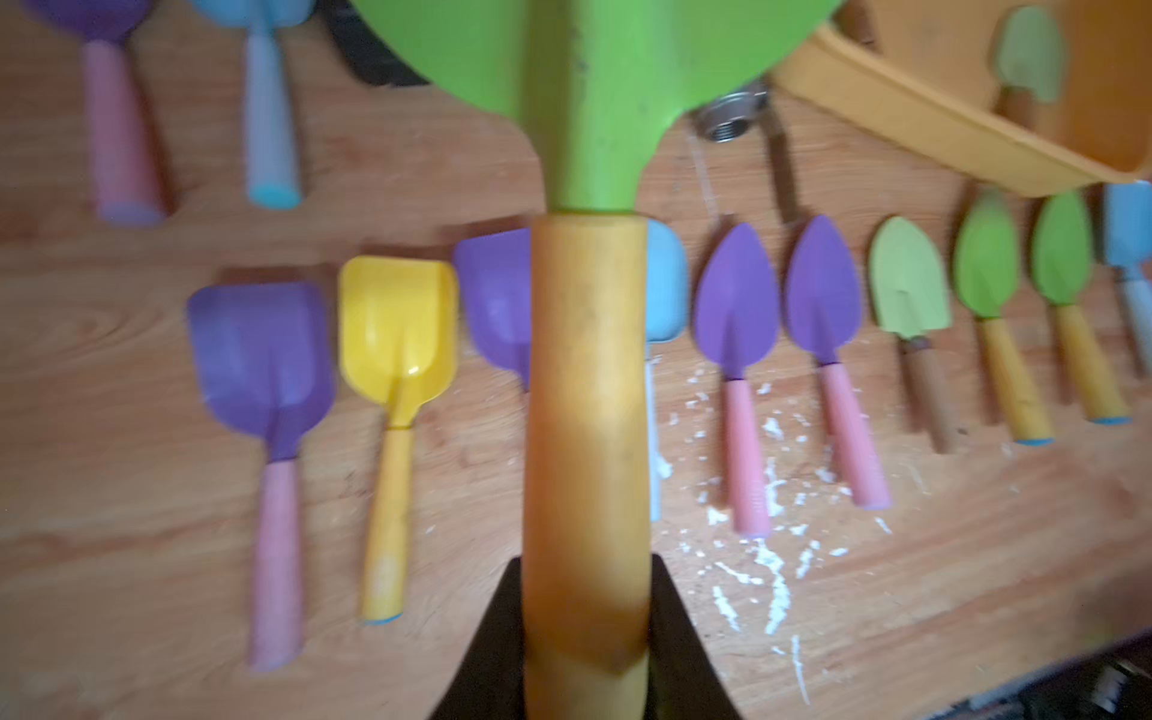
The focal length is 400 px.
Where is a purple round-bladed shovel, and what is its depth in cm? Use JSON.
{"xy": [738, 293], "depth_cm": 31.6}
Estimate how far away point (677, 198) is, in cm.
31.9
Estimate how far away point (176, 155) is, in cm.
25.4
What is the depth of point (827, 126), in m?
0.352
